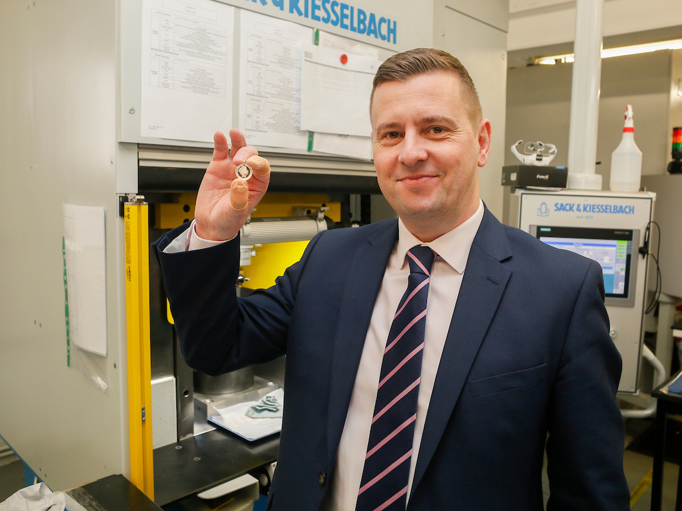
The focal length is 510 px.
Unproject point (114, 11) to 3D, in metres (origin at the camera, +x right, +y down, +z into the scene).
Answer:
(-0.45, -0.49, 1.02)

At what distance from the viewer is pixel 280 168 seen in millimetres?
1376

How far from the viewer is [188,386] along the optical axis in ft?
5.08

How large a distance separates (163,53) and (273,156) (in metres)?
0.37

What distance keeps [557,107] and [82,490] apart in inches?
150

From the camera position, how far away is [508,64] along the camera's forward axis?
426cm

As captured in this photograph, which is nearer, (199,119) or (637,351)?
(199,119)

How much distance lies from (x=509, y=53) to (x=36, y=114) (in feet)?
11.2

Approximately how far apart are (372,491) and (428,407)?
0.17 metres

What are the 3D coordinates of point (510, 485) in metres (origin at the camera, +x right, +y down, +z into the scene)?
(0.28, 0.38, 0.83)

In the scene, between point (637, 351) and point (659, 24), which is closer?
point (637, 351)

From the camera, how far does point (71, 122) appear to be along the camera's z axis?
1196 millimetres

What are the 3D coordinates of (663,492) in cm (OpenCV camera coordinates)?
(176, 129, 272)

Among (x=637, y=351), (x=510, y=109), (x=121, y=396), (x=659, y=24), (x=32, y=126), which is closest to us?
(x=121, y=396)

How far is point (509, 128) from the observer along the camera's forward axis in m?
4.05

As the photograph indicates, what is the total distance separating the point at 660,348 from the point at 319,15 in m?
3.09

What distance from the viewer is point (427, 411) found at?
843 millimetres

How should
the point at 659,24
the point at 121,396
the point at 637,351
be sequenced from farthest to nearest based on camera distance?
the point at 659,24
the point at 637,351
the point at 121,396

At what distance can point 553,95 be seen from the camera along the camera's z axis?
12.5ft

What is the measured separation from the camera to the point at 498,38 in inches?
83.3

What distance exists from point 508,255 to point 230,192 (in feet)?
1.65

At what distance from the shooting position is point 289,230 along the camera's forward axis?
1.57m

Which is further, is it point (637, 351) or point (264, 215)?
point (637, 351)
